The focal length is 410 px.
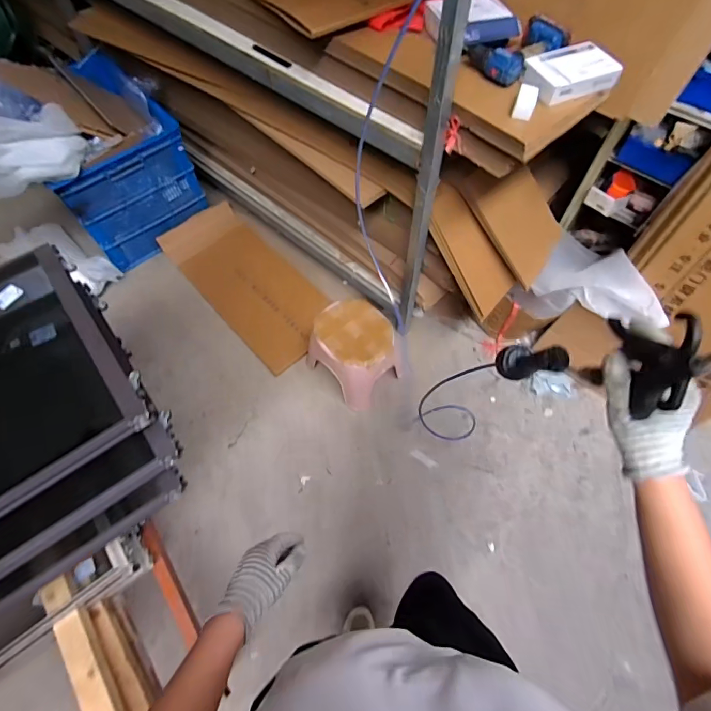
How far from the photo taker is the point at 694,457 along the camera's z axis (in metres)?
1.464

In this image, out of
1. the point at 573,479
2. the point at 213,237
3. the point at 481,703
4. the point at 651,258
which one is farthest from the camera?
the point at 213,237

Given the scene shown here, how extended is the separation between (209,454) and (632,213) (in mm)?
1768

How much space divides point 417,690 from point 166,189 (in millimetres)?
2087

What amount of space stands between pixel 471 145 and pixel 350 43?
0.470 metres

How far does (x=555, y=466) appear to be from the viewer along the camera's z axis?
5.055ft

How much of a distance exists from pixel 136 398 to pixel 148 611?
3.444 feet

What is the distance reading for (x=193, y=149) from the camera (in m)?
2.049

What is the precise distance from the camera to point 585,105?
1019 millimetres

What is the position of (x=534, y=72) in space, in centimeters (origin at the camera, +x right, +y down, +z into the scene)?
(42.2, -66.9, 97.2)

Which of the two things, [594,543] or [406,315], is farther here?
[406,315]

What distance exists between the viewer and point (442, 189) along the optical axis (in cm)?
128.1

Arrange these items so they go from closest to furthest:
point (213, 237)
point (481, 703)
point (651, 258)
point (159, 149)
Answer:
point (481, 703), point (651, 258), point (159, 149), point (213, 237)

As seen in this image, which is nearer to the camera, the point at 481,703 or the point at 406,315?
the point at 481,703

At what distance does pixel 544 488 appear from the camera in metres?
1.513

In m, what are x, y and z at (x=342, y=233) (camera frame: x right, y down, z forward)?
(-0.052, -0.498, 1.681)

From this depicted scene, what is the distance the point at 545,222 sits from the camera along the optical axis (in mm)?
1487

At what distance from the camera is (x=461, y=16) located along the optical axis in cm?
80.1

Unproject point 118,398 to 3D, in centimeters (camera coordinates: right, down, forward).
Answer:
(-41.6, 7.5, 72.1)

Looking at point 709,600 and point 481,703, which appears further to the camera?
point 709,600

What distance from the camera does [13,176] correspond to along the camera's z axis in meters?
1.463

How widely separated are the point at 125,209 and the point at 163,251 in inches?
10.30

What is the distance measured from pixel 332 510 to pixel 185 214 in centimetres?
156.4
